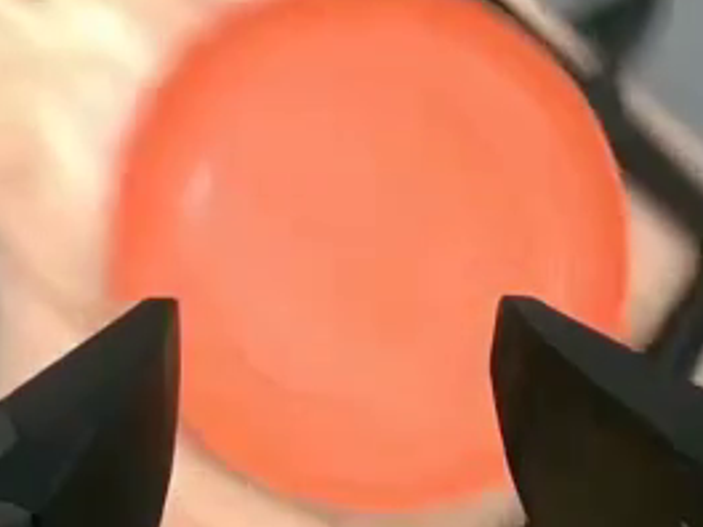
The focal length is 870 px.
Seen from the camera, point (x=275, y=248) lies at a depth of 43cm.
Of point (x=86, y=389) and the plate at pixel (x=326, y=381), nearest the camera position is point (x=86, y=389).
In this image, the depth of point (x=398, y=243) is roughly 45cm.
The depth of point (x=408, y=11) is 44cm.
